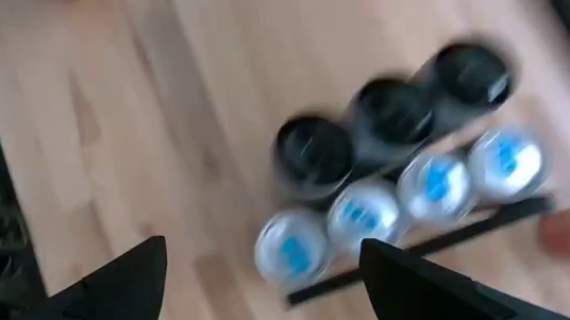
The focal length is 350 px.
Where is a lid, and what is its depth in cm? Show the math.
Pixel: (474, 74)
Edge pixels: (443, 48), (505, 100)
Size in the image = √((505 - 443)² + (100 - 48)²) = 81 px
Real size ≈ 5.3 cm
Distance = focal length × real size / size in the image = 350 × 5.3 / 81 = 22.9 cm
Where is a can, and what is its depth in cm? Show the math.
Pixel: (507, 161)
Edge pixels: (472, 176), (545, 151)
Size in the image = √((545 - 472)² + (176 - 151)²) = 77 px
Real size ≈ 5.4 cm
Distance = focal length × real size / size in the image = 350 × 5.4 / 77 = 24.5 cm
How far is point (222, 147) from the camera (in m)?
0.438
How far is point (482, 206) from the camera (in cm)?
24.8
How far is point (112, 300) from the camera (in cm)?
6.8
